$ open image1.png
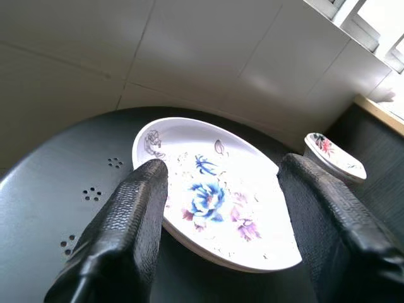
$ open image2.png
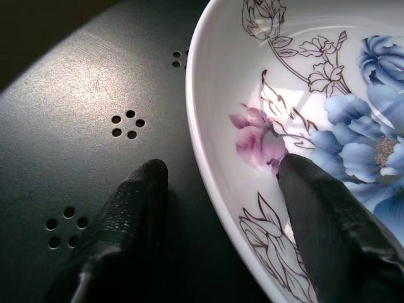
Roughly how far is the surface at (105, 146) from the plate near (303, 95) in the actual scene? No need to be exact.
I get 0.10 m.
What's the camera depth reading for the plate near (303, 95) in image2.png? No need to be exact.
Its depth is about 0.13 m.
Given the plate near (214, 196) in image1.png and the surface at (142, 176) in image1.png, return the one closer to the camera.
The surface at (142, 176) in image1.png is closest.
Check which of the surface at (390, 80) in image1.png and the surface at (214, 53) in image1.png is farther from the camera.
The surface at (390, 80) in image1.png sits farther back.
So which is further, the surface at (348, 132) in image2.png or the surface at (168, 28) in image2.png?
The surface at (168, 28) in image2.png sits farther back.
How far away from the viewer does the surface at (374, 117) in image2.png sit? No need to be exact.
0.13 m from the camera.
